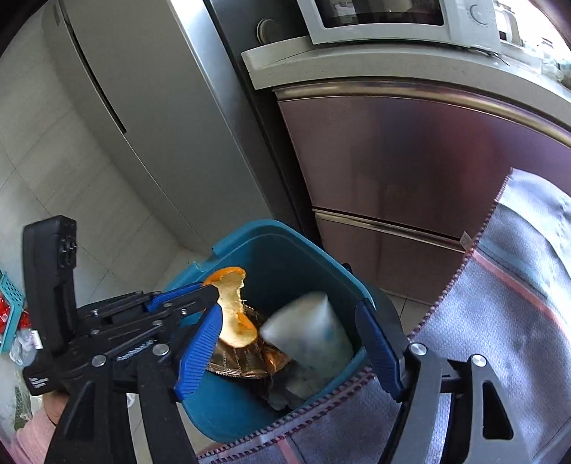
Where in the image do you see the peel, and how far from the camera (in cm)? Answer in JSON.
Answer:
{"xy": [232, 309], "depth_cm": 20.2}

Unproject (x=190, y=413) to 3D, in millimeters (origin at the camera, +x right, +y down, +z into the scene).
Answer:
(-84, 155, 139)

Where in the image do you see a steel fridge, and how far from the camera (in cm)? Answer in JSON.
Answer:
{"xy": [154, 99], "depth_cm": 40.9}

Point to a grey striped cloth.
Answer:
(510, 324)

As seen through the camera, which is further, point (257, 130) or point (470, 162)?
point (257, 130)

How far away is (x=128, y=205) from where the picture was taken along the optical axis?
3.528ft

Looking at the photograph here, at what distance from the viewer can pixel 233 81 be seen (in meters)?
0.366

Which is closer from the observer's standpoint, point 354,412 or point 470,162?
point 354,412

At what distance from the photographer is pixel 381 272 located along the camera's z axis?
2.216 feet

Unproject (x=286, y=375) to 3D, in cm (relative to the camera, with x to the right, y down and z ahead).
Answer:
(0.2, 17.4, 24.1)

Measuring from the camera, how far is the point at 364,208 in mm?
516

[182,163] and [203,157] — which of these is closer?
[203,157]

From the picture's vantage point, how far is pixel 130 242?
1.134 m

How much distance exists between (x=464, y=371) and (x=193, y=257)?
58.48 inches

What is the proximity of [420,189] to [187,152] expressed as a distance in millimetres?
544

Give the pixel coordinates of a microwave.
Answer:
(398, 10)

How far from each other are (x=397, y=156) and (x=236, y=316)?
14.40 inches

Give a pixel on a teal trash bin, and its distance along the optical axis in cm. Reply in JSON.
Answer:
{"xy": [270, 234], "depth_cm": 26.6}

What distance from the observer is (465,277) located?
10.0 centimetres

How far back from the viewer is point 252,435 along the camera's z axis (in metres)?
0.087

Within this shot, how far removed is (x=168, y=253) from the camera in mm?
1376

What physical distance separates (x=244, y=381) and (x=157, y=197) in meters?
0.917
